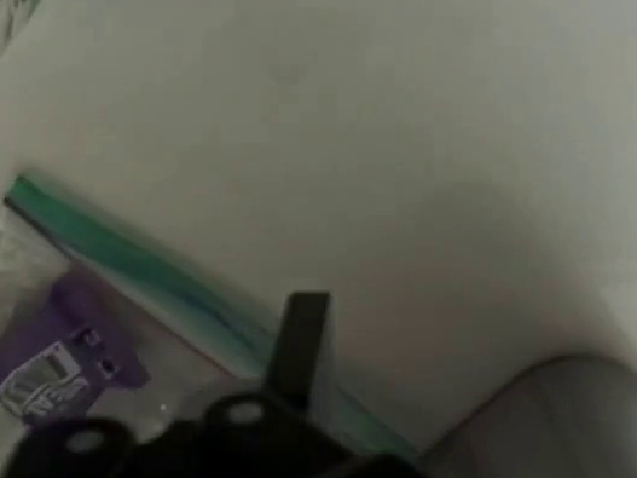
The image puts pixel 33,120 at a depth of 31.5 centimetres.
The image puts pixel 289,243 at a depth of 33.6 centimetres.
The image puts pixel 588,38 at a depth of 30.9 centimetres.
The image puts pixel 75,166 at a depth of 32.1 centimetres.
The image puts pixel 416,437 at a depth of 36.8 centimetres.
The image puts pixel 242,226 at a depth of 33.2 centimetres.
